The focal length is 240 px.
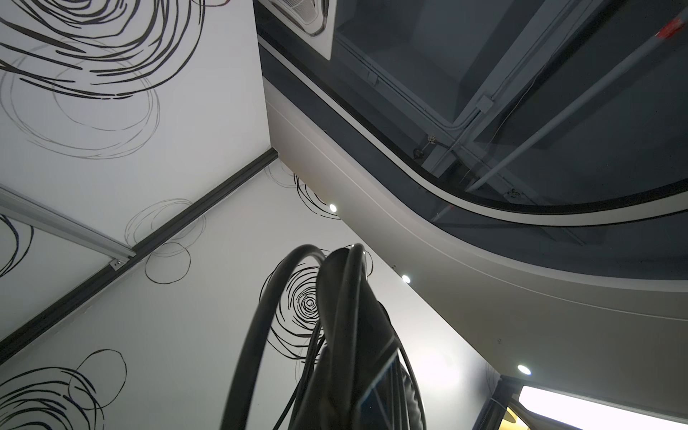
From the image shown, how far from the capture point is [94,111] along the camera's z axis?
0.411 metres

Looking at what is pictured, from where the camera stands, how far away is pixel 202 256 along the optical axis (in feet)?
2.385

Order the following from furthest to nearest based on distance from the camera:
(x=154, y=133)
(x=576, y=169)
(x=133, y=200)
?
(x=576, y=169) → (x=133, y=200) → (x=154, y=133)

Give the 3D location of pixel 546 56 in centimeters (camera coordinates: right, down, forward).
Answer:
(113.3, -83.8, 132.3)

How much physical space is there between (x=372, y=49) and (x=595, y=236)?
7.259ft

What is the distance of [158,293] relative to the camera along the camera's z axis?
2.202 feet

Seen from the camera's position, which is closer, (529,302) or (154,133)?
(154,133)

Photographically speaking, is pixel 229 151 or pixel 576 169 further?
pixel 576 169

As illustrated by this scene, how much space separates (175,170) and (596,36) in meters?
2.026

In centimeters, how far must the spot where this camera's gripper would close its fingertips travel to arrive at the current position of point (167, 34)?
56.2

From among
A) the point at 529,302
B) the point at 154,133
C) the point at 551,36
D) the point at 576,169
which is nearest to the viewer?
the point at 154,133

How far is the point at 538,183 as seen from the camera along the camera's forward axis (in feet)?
5.920

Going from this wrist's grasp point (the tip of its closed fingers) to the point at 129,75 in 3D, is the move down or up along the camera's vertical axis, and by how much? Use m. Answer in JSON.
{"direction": "up", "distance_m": 0.283}

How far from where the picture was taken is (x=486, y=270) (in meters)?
2.085

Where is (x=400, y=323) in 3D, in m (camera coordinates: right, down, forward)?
(0.184, 0.304, 0.748)

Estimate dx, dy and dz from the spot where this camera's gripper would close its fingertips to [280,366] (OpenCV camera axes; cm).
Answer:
(-16.5, 32.5, 55.9)

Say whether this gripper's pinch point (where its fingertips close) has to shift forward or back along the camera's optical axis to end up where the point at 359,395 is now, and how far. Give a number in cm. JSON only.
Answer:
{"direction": "back", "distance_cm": 2.1}

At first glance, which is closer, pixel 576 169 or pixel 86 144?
pixel 86 144

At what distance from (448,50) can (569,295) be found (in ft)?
6.359

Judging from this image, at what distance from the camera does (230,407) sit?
0.256 ft

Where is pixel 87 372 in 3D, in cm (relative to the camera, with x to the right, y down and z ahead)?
(-61.9, 35.0, 58.3)

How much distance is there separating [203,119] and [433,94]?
2.009 metres

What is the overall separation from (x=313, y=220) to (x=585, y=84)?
1793 mm

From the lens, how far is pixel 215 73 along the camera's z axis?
528 millimetres

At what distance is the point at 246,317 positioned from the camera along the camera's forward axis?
2.248ft

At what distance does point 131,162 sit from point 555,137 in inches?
91.09

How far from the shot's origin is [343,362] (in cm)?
7.9
